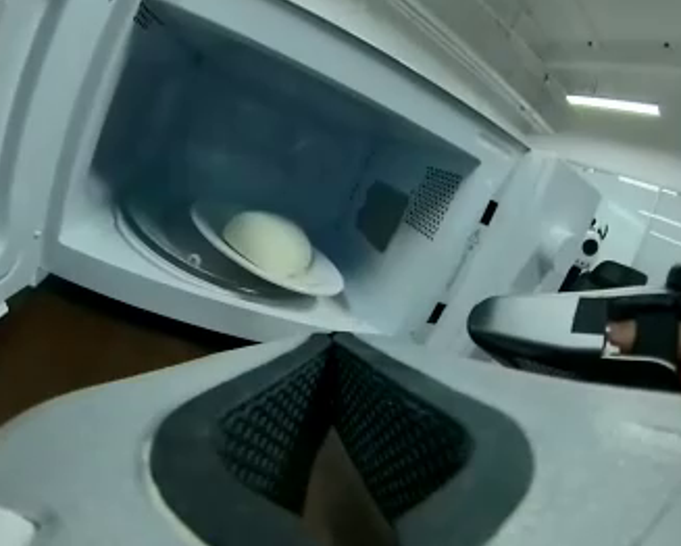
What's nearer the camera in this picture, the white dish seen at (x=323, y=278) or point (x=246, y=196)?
the white dish seen at (x=323, y=278)
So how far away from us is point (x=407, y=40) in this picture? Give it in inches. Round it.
116 in
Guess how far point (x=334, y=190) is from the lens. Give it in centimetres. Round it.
48 cm
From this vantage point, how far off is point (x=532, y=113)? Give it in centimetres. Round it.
387 cm
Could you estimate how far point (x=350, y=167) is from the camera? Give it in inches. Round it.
19 in
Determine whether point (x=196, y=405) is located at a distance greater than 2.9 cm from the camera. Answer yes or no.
yes
